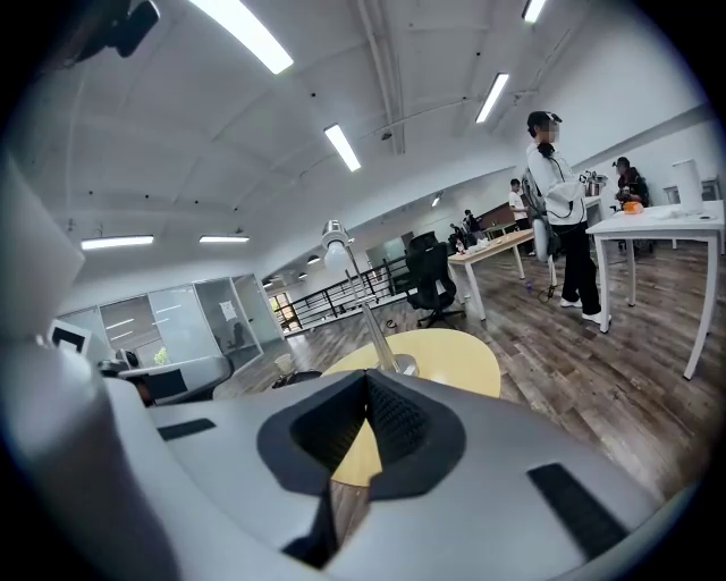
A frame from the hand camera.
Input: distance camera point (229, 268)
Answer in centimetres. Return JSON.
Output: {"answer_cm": 420.3}
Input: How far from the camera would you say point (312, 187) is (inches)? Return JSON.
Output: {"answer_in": 163.3}
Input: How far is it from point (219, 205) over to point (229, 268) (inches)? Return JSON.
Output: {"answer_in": 72.4}
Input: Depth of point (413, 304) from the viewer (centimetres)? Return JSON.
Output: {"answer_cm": 205.4}
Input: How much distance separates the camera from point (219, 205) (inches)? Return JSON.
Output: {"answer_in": 121.2}
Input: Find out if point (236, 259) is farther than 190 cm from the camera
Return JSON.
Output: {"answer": true}
